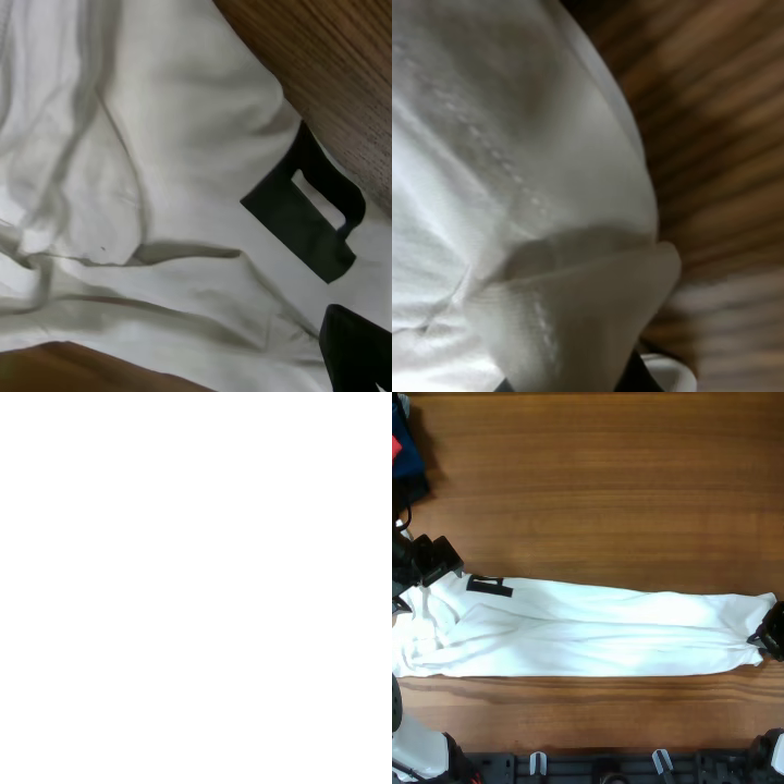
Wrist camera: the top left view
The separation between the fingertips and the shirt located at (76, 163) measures 3.7 in.
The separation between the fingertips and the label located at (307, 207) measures 5.1 in.
